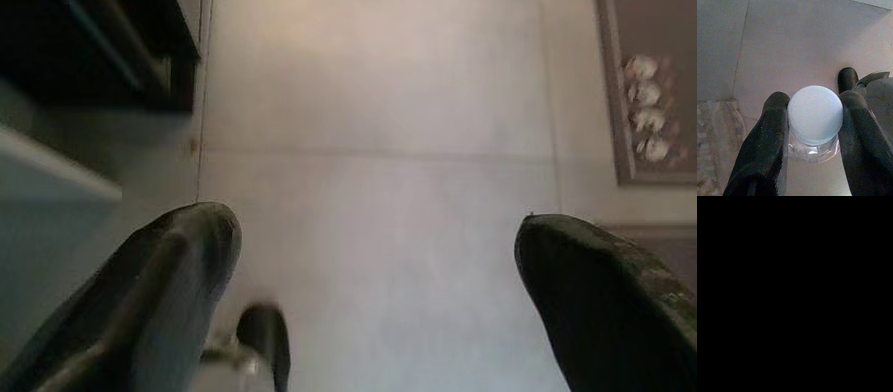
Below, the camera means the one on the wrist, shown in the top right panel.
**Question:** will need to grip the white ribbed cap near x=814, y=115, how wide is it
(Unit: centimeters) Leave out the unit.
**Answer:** 2.6

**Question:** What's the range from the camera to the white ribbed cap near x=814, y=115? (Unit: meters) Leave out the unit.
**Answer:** 0.083

